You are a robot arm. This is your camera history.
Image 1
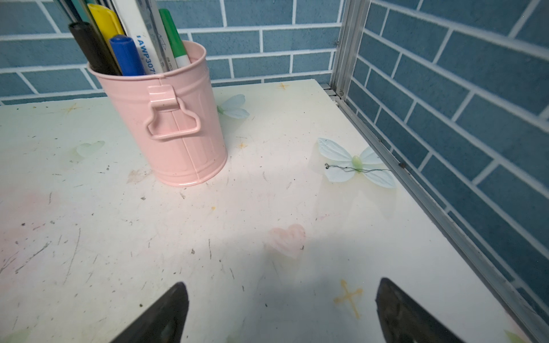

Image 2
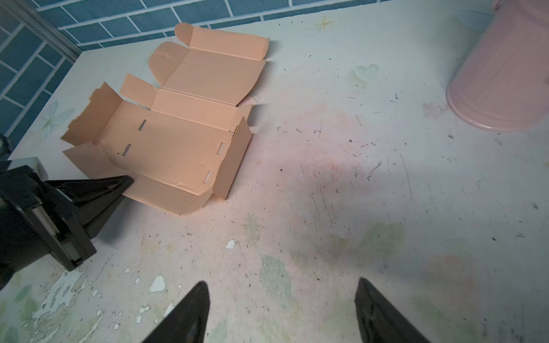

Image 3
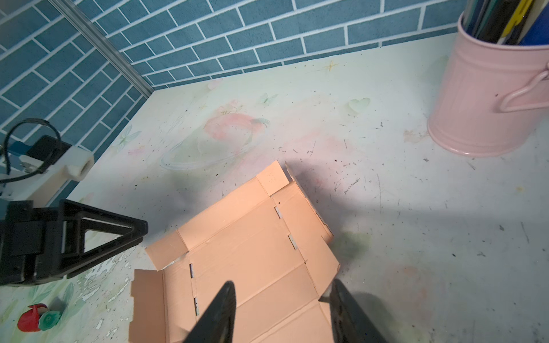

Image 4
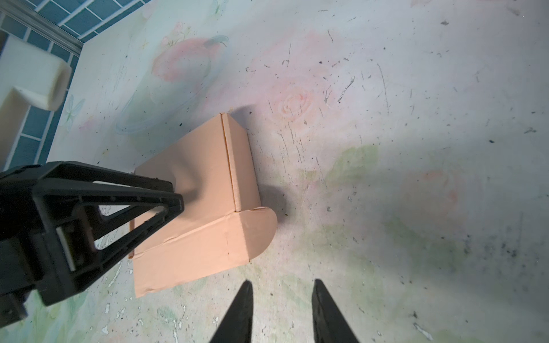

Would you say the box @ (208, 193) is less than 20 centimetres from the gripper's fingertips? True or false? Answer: true
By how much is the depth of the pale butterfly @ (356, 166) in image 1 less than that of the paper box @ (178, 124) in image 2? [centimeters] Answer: 5.4 centimetres
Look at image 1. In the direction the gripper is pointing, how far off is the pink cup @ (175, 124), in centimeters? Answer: 11.6 centimetres
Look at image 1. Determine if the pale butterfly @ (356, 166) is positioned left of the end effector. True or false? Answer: false
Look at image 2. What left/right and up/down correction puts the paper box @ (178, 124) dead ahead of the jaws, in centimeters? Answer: 16.1 centimetres to the left; 2.0 centimetres up
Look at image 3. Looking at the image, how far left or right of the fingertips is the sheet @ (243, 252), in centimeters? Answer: 4.6 centimetres to the left
